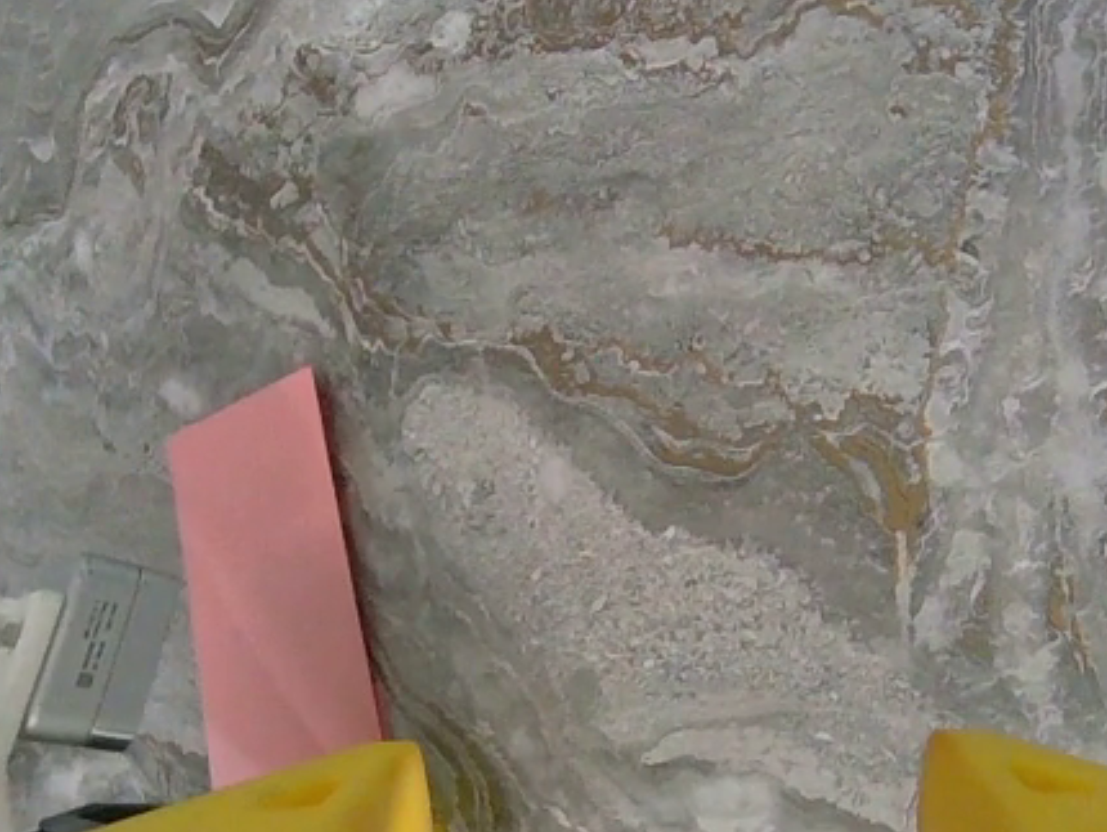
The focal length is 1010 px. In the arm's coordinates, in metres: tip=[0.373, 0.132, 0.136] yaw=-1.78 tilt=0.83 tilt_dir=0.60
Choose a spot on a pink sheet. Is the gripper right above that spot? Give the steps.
Pink sheet: at (287, 689)
Where the gripper would land: (1072, 636)
Error right in the picture ≈ -0.256 m
Error up in the picture ≈ -0.035 m
Picture right, in the arm's axes = (cos(yaw), sin(yaw)) = (cos(-1.78), sin(-1.78)) = (-0.208, -0.978)
Picture up, in the arm's axes = (-sin(yaw), cos(yaw)) = (0.978, -0.208)
Move = error right · picture right + error up · picture up = -0.256 · (-0.208, -0.978) + (-0.035) · (0.978, -0.208) = (0.019, 0.258) m
Goal = tip + move = (0.373, 0.132) + (0.019, 0.258) = (0.392, 0.390) m
Length of the move = √(0.019² + 0.258²) = 0.259 m
Lined up (within 0.02 m)? 0.259 ≥ 0.02, so no
